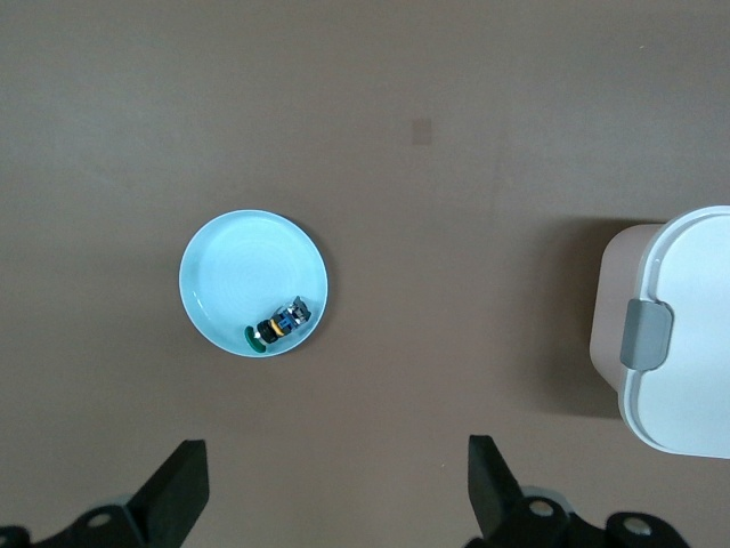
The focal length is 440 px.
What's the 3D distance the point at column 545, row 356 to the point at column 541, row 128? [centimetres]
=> Approx. 28.1 centimeters.
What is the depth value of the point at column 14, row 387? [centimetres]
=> Approx. 60.3 centimeters.
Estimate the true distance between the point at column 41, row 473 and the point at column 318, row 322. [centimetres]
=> Approx. 46.5 centimeters.
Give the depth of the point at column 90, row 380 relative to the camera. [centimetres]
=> Approx. 59.7 centimeters.
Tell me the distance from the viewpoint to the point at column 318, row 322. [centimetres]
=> Approx. 55.8 centimeters.
